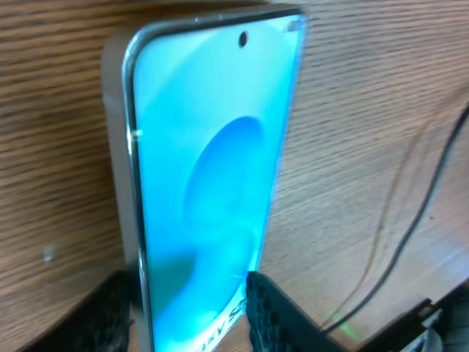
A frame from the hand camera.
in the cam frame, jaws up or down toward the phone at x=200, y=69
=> up
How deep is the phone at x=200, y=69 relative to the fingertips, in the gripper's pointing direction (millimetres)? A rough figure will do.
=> 10 millimetres
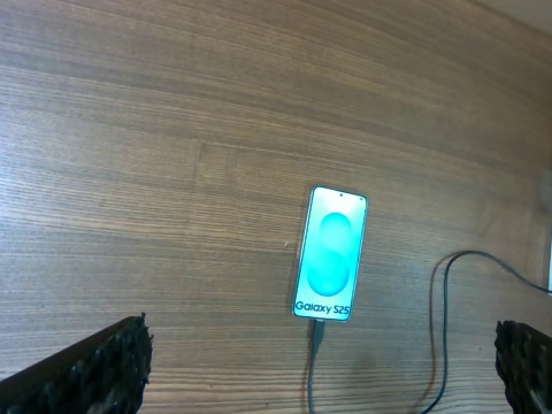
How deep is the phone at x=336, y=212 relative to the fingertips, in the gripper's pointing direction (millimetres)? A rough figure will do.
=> 309 millimetres
